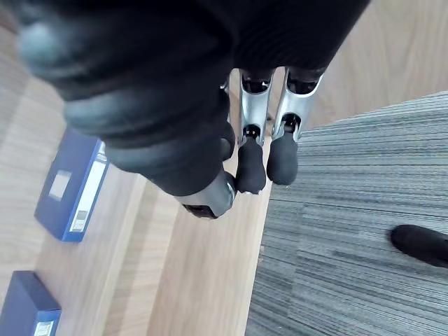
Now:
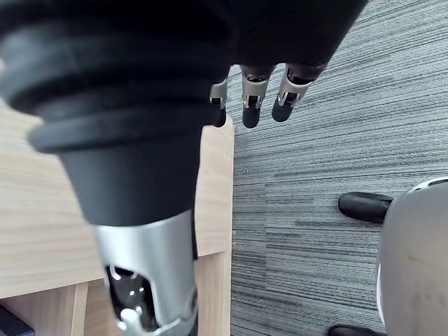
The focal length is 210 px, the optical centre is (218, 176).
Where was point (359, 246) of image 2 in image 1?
[405, 293]
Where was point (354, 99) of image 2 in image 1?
[423, 128]
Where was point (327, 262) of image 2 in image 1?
[363, 304]
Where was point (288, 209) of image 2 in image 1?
[327, 236]
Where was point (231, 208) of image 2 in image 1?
[263, 222]
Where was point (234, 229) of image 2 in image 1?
[262, 244]
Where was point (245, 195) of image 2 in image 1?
[280, 211]
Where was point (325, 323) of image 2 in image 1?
out of view
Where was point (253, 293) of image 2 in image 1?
[273, 317]
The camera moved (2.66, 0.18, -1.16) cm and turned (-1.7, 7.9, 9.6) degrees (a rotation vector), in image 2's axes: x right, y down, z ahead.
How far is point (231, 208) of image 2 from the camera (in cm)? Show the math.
Match in image 1: (263, 222)
Lens distortion: small
Without the rotation = (263, 222) rotated by (1.7, -7.9, -9.6) degrees = (240, 209)
Disparity in x = 240 - 231 = 9 px, too small to triangulate
Depth by eye ~ 71.7 cm
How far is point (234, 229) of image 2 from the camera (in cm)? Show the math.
Match in image 1: (262, 244)
Lens distortion: small
Without the rotation = (262, 244) rotated by (1.7, -7.9, -9.6) degrees = (242, 230)
Disparity in x = 242 - 234 = 8 px, too small to triangulate
Depth by eye ~ 70.5 cm
